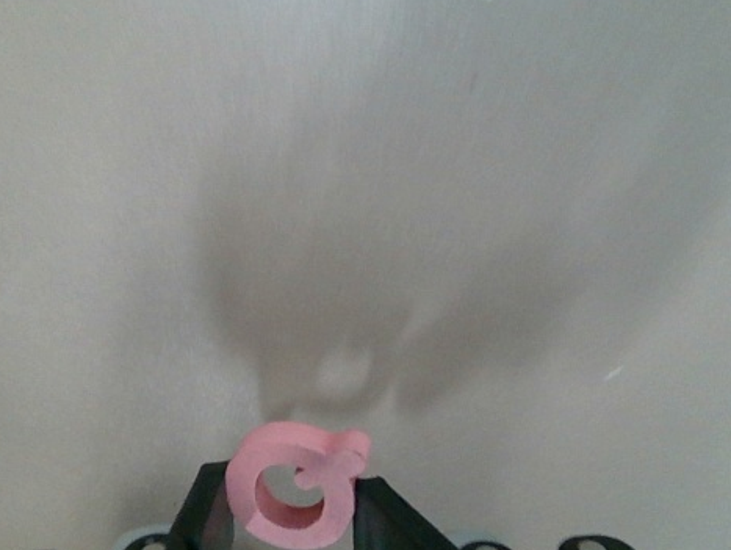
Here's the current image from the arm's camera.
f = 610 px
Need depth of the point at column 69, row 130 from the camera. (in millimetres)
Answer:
It's roughly 166 millimetres from the lens.
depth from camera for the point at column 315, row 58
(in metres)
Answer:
Maybe 0.161 metres.
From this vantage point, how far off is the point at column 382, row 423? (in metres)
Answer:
It's roughly 0.186 metres from the lens.
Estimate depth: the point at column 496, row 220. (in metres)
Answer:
Depth: 0.171 metres.
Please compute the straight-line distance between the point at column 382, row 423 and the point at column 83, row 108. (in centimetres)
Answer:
roughly 12.6 centimetres
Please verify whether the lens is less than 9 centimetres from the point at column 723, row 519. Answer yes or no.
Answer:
No
